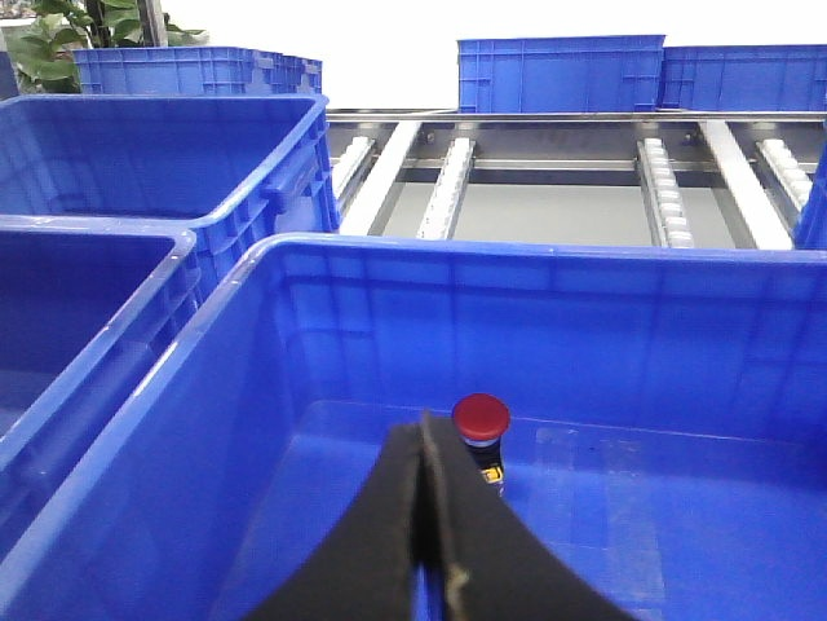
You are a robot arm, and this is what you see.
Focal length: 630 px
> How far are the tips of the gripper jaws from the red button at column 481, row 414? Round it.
12 inches
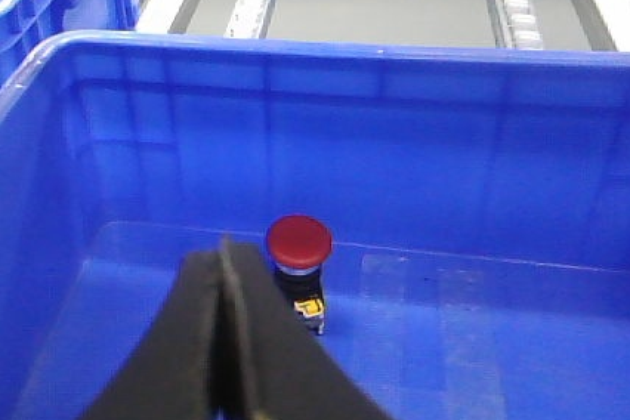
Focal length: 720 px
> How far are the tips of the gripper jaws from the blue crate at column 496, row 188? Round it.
15 inches
